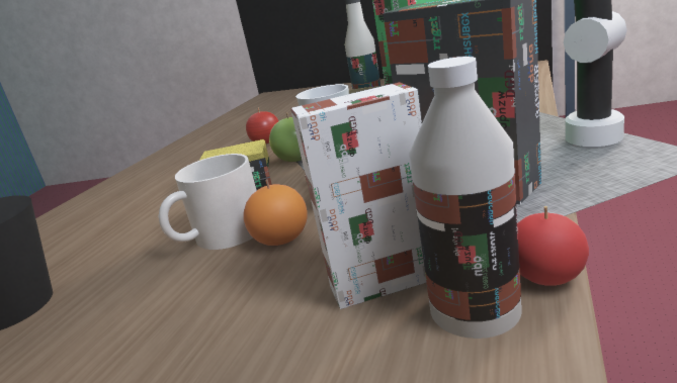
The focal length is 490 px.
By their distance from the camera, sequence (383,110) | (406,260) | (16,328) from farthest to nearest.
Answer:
(16,328)
(406,260)
(383,110)

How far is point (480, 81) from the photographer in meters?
0.497

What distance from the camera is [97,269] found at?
1.868 feet

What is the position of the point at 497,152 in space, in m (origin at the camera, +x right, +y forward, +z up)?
(0.100, 0.307, 0.025)

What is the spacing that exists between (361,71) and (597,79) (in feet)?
1.553

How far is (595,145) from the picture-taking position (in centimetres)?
62.0

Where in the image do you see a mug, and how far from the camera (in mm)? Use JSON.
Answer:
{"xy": [213, 201], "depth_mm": 536}

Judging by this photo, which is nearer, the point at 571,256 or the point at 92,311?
the point at 571,256

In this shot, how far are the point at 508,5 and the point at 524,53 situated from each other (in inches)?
2.22

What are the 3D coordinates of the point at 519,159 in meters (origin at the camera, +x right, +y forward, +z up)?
(0.189, 0.508, 0.034)

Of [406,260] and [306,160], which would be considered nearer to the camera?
[306,160]

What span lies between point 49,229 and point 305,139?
1.799ft

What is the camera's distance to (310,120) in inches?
13.86

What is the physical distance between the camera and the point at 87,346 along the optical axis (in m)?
0.435

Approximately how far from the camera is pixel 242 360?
382mm

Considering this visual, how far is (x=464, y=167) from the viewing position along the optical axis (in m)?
0.304

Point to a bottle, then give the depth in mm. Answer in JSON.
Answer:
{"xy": [467, 207], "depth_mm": 316}

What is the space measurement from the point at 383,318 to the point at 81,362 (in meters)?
0.259

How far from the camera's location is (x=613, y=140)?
61.7 centimetres

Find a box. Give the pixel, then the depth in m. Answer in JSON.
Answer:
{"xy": [363, 189], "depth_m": 0.382}
